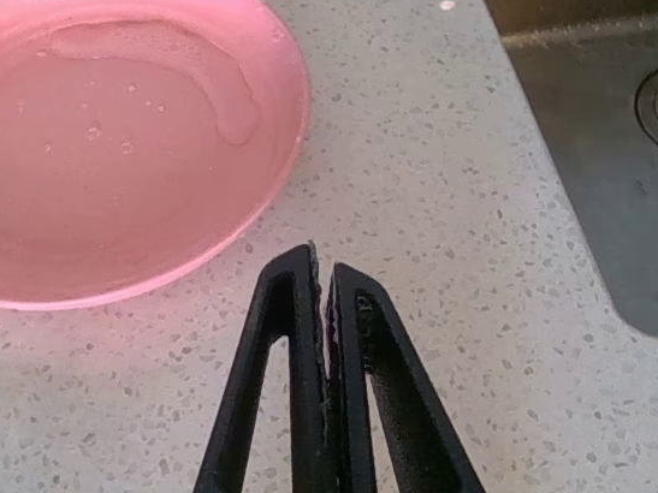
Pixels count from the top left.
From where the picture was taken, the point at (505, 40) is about 72.9 cm away.
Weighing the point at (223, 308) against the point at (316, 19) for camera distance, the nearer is the point at (223, 308).
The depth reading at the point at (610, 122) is 67.9 cm.
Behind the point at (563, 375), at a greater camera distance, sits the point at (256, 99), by 6.1 cm.
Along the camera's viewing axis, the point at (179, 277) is 32.9 cm out.
